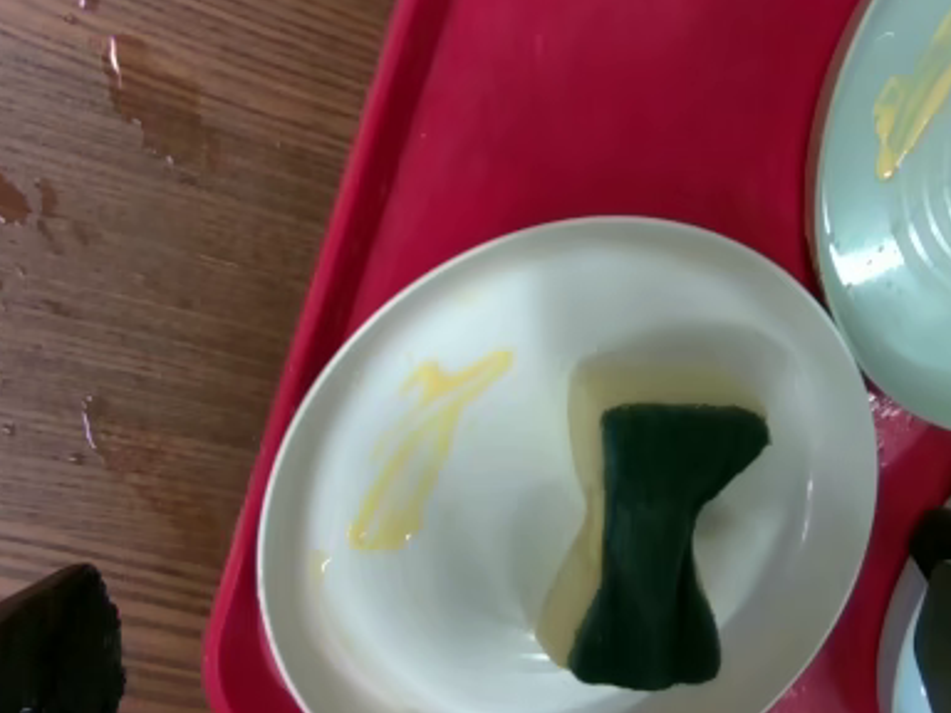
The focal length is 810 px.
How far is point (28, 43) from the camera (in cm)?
18.6
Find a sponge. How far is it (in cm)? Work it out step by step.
Position in the image: (669, 424)
Endpoints: (631, 686), (675, 369)
Span in the image = √((675 − 631)² + (686 − 369)²) = 320 px
Actual span ≈ 9.3 cm
Depth = focal length × actual span ÷ span in the image = 810 × 9.3 ÷ 320 = 23.5 cm
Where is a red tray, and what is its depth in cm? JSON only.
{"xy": [625, 8], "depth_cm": 21.9}
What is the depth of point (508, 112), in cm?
21.7
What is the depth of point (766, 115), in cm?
23.7
